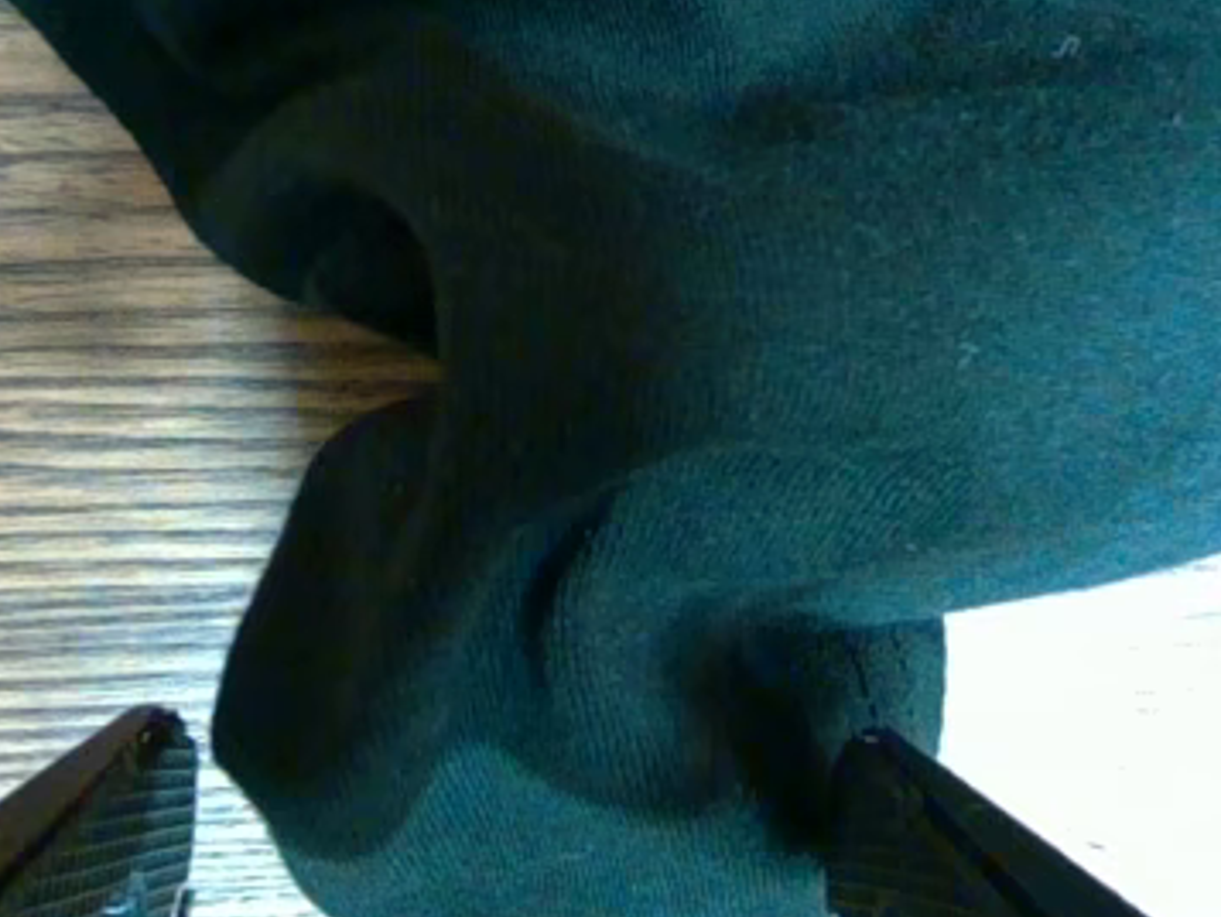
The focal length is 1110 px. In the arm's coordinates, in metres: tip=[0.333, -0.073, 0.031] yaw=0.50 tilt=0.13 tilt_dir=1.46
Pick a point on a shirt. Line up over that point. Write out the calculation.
Shirt: at (552, 751)
Going straight down, the gripper lands at: (503, 756)
Gap right in the picture ≈ 0.004 m
Gap up in the picture ≈ 0.000 m
Picture right, in the arm's axes = (cos(yaw), sin(yaw)) = (cos(0.50), sin(0.50)) = (0.878, 0.479)
Picture up, in the arm's axes = (-sin(yaw), cos(yaw)) = (-0.479, 0.878)
Move = gap right × picture right + gap up × picture up = 0.004 × (0.878, 0.479) + 0.000 × (-0.479, 0.878) = (0.004, 0.002) m
Target = tip + move = (0.333, -0.073) + (0.004, 0.002) = (0.337, -0.071) m
Distance to move = √(0.004² + 0.002²) = 0.004 m
Lined up already (within 0.02 m)? 0.004 < 0.02, so yes
